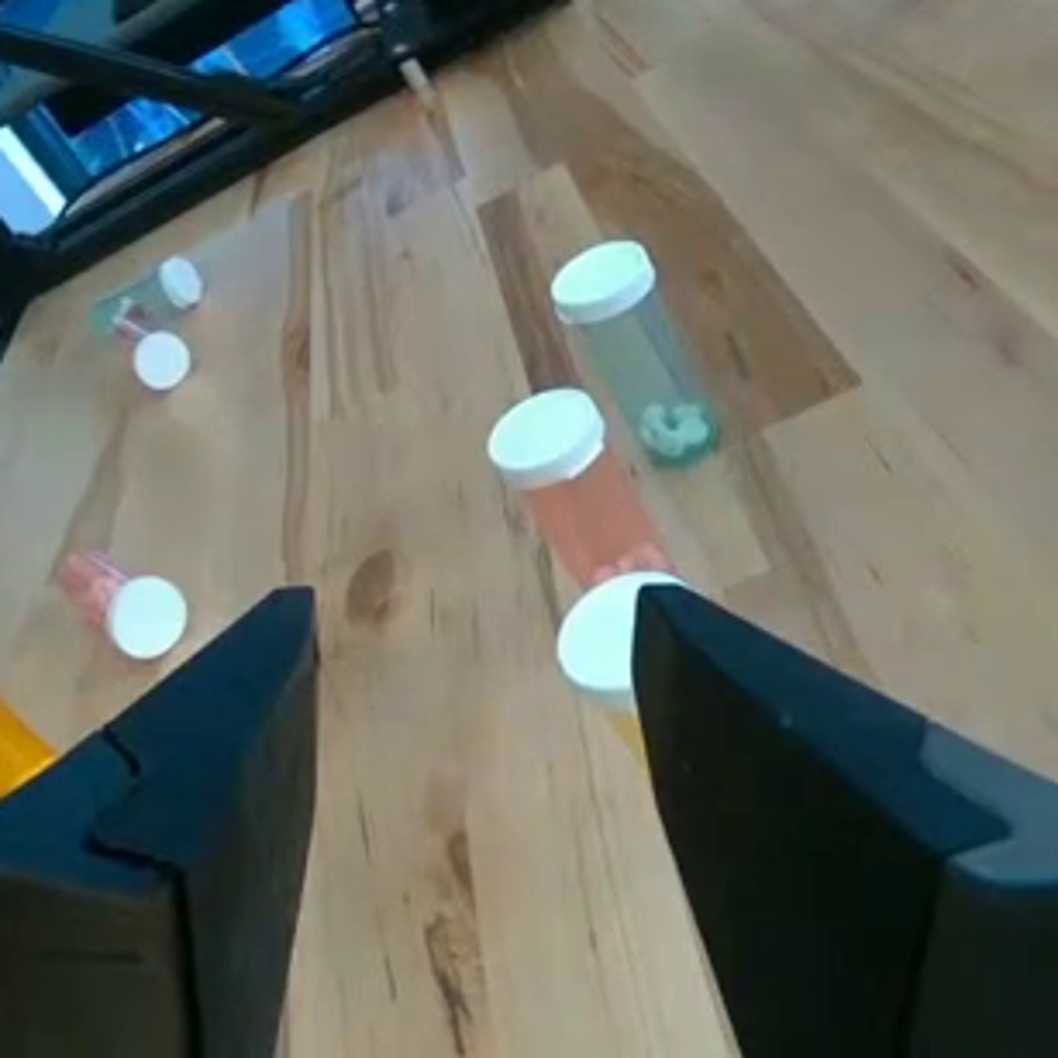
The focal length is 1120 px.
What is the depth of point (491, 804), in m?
0.26
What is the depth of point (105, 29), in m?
1.04
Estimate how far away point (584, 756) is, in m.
0.26
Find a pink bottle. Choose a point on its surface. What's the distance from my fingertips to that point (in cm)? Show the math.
Where the fingertips would meet: pixel (497, 629), depth ≈ 10.9 cm
Pink bottle: pixel (553, 460), depth ≈ 24.1 cm
Ahead = object depth − fingertip depth = 24.1 − 10.9 = 13.2 cm
Right of the fingertips ≈ 2.5 cm
Down from the fingertips ≈ -1.4 cm
Total distance = √(ahead² + right² + down²) = √(13.2² + 2.5² + (-1.4)²) = 13.5 cm
